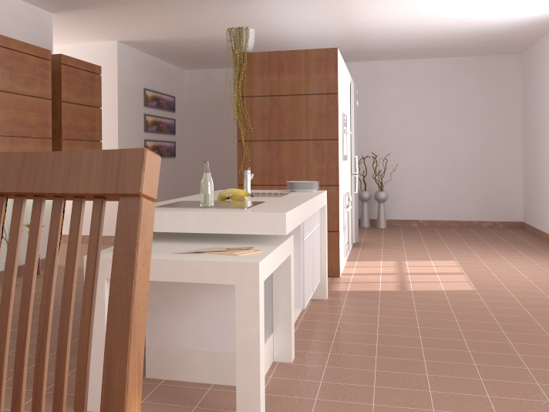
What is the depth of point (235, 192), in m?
3.97
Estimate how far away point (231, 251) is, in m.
2.94
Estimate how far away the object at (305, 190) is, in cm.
500.5
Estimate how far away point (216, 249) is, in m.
2.93
